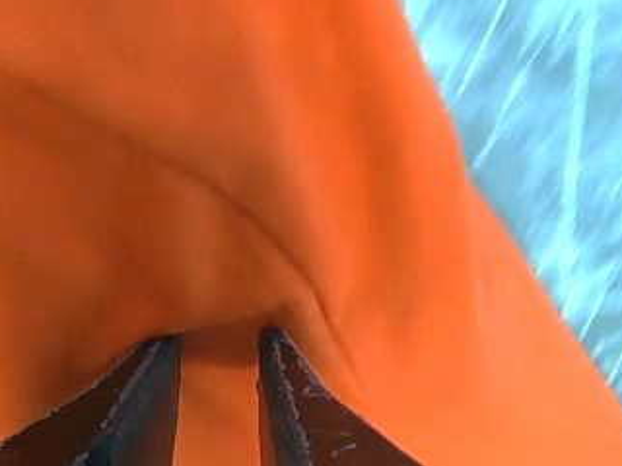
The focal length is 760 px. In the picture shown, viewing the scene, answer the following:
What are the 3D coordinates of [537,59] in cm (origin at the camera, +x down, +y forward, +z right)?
(-3.8, 17.3, 4.9)

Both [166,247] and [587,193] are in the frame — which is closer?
[166,247]

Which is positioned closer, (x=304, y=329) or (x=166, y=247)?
(x=166, y=247)

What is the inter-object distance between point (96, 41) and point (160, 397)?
0.061m

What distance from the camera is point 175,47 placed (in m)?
0.123

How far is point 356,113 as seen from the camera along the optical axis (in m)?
0.145

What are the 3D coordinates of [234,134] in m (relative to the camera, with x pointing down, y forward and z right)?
(-0.017, 0.132, -0.013)

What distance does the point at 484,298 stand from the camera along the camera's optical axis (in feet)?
0.618

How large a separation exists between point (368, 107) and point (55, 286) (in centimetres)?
6.6

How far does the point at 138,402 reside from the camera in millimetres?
109

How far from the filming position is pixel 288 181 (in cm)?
13.9

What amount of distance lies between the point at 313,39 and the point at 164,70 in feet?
0.094

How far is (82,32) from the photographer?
4.55 inches

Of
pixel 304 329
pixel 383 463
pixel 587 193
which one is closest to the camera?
pixel 383 463

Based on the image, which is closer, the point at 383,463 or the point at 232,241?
the point at 383,463

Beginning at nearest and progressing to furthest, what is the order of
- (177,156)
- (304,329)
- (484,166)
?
(177,156) → (304,329) → (484,166)

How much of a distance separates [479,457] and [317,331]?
0.247 feet

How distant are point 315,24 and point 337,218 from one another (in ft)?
0.122

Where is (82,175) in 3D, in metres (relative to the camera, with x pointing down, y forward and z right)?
(-0.010, 0.126, -0.039)

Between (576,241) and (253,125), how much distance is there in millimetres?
110

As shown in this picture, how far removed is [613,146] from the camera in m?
0.198

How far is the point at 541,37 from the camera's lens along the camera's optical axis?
0.561ft

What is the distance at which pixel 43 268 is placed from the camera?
0.423 ft
